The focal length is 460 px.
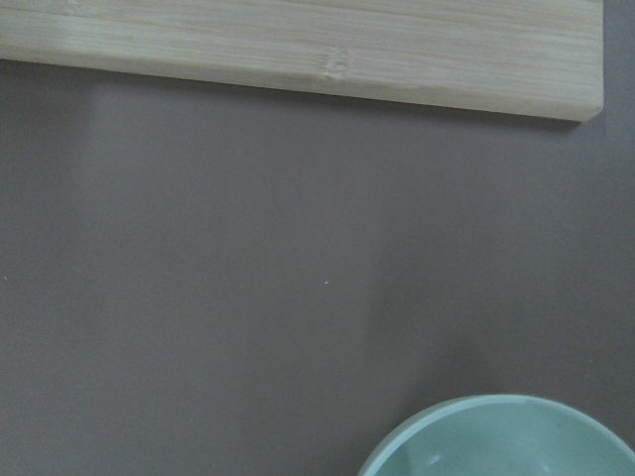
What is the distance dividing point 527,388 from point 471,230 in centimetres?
8.6

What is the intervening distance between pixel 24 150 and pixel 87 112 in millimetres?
37

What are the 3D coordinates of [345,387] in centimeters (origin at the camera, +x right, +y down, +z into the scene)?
(1.4, 7.4, 23.2)

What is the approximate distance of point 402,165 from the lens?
9.77 inches

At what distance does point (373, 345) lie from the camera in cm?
23.5

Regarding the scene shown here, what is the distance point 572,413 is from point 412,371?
7.4 cm

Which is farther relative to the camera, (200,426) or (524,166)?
(524,166)

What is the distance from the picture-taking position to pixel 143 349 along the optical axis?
0.23 metres

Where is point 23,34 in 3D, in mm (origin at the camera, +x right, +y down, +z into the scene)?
(-148, -104, 231)

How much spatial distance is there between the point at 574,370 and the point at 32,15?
33.2 centimetres

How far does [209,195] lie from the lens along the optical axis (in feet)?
0.79

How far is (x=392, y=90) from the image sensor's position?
0.24 m

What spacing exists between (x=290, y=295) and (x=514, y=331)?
4.65 inches

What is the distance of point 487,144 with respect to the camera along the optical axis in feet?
0.83

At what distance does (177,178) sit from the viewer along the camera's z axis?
0.24 metres

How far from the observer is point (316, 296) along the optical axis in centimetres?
23.7

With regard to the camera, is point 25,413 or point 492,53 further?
point 492,53

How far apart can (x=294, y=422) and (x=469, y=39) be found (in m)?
0.22

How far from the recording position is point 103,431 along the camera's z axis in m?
0.22

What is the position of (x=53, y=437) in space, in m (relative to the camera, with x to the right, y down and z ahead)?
(-0.127, 0.095, 0.221)
